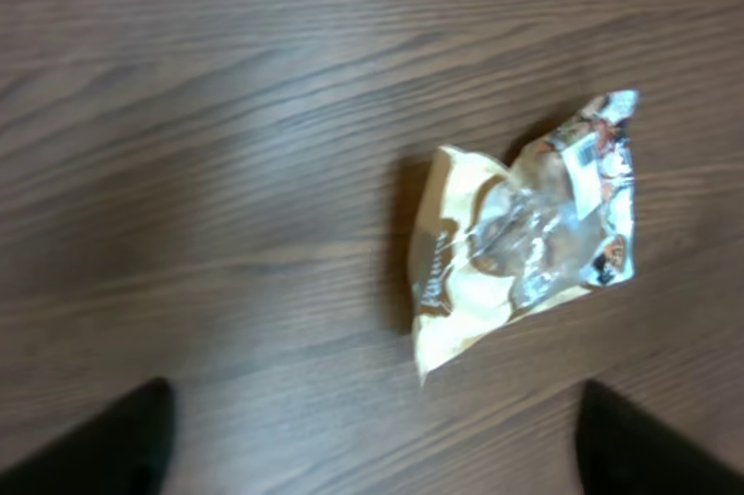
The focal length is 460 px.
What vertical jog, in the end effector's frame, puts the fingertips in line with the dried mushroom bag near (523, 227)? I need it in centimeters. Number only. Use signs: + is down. 5.3
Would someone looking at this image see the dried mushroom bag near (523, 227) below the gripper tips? no
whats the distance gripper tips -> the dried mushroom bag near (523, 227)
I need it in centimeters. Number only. 23.4
